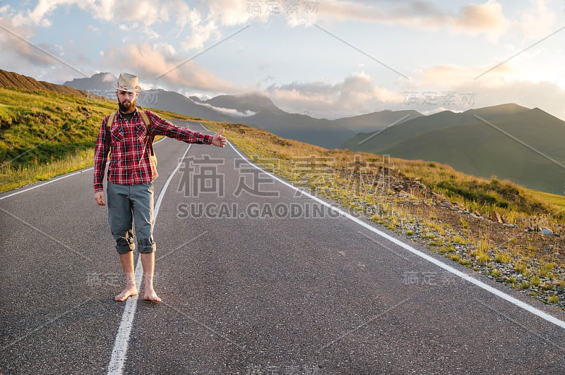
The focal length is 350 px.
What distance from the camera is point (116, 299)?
393 cm

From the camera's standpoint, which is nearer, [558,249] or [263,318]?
[263,318]

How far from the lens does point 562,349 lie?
318cm

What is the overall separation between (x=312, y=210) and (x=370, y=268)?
12.1 feet

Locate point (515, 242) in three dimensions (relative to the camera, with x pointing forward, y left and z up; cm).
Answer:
(716, -474, -111)

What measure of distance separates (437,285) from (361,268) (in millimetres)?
992

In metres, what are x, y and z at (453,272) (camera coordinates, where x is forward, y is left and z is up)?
(4.97, -2.42, -1.20)

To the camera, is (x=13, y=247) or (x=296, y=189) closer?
(x=13, y=247)

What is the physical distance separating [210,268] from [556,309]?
13.9ft

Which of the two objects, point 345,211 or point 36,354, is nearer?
point 36,354

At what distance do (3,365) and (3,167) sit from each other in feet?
66.6

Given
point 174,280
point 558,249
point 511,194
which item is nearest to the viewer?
point 174,280

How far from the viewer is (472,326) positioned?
11.7 feet

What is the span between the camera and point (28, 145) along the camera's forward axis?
23.4m

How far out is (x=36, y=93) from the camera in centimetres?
5128

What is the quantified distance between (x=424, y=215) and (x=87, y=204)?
335 inches

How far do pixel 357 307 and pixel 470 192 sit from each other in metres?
18.5

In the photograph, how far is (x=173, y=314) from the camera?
366cm

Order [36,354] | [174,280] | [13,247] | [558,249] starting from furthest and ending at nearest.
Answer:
[558,249] → [13,247] → [174,280] → [36,354]

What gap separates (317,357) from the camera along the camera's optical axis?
117 inches

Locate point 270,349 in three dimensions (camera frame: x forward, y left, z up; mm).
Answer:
(3059, 107, -1408)

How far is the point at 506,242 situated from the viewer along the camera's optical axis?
708 cm

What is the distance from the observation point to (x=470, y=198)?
62.6ft
